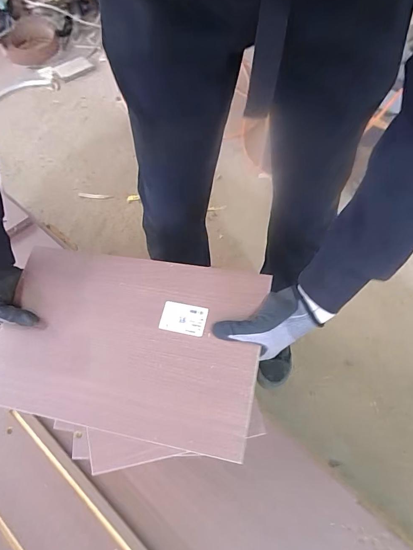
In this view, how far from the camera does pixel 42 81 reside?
1913 mm

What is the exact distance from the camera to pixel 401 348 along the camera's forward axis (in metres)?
1.028

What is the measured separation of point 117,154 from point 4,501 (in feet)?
4.689

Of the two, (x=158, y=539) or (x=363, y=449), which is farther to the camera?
(x=363, y=449)

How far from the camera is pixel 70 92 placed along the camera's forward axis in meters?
1.850

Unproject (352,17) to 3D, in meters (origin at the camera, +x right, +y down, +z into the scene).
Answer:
(0.162, -0.280, 0.440)

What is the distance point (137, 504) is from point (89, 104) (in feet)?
6.067

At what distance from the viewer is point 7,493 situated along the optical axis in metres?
0.477

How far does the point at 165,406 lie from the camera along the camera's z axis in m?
0.405

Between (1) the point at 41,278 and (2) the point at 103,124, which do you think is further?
(2) the point at 103,124

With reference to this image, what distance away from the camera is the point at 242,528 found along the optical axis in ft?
1.641

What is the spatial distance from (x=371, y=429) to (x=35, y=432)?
32.58 inches

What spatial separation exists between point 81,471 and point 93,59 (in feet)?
7.215

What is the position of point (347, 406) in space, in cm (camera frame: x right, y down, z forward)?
(39.2, 37.7, 90.6)

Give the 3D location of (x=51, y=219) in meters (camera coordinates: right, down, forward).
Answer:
(-0.595, -0.193, 1.303)

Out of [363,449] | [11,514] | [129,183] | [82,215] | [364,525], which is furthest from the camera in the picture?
[129,183]

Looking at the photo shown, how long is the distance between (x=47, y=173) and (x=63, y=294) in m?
1.193

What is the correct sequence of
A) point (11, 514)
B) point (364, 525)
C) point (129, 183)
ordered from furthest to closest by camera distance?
point (129, 183), point (364, 525), point (11, 514)

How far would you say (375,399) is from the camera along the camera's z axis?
0.926 m

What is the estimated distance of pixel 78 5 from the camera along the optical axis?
7.451 ft

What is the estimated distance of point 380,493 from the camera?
751 mm

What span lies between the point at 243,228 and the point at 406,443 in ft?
2.747

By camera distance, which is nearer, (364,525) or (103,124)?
(364,525)
